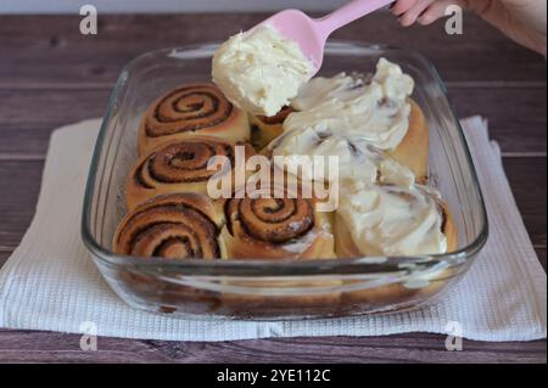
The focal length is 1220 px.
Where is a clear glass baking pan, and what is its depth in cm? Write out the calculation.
Position in the image: (279, 275)
Edges: (85, 202), (484, 220)
Apparent size = √((484 − 85)² + (220 − 202)²) = 399 px
True size ≈ 25.0 cm
Distance from the camera = focal length × true size ÷ apparent size = 1220 × 25.0 ÷ 399 = 76.4 cm
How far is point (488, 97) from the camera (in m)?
1.04
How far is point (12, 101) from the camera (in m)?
1.04
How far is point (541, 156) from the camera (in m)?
0.96
